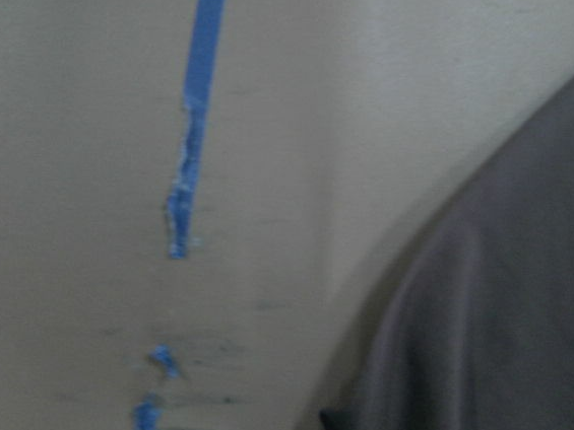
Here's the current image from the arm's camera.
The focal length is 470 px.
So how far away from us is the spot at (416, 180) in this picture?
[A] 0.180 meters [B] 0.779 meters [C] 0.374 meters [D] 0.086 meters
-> [A]
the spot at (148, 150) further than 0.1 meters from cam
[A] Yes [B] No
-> [A]
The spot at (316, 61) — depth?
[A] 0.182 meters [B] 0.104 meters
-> [A]
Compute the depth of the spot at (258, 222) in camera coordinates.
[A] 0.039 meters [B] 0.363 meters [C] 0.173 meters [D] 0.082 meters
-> [C]
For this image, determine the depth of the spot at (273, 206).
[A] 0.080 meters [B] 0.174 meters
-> [B]
